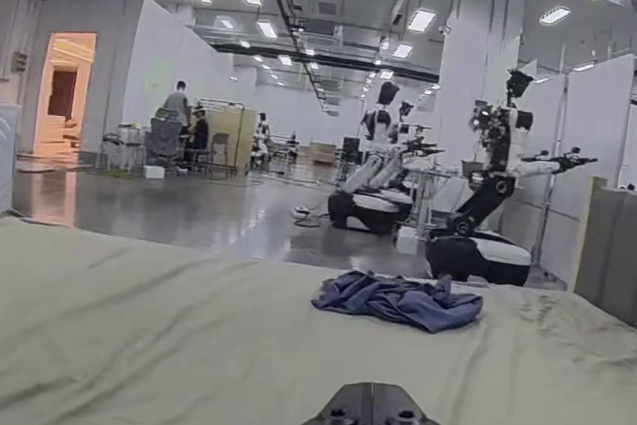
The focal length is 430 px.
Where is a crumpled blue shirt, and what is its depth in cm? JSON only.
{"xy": [395, 302], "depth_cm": 85.1}
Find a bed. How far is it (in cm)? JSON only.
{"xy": [116, 414], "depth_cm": 38.1}
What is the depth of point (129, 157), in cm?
597.9
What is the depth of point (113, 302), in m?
0.661
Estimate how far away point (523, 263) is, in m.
2.679
